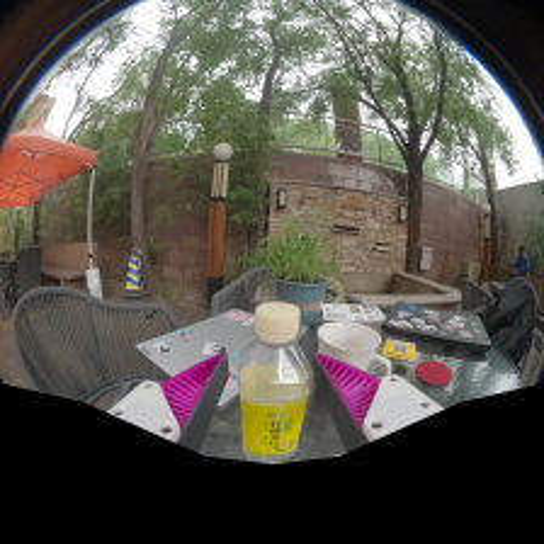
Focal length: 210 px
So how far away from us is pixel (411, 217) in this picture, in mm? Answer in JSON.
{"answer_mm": 3396}

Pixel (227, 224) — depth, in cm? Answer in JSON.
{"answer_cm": 314.0}

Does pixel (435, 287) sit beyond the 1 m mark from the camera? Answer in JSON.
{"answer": true}

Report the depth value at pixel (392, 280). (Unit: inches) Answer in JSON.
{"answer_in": 143.6}

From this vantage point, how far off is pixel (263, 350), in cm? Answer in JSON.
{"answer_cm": 15.0}

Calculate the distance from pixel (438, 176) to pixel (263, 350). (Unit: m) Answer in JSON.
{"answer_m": 5.119}

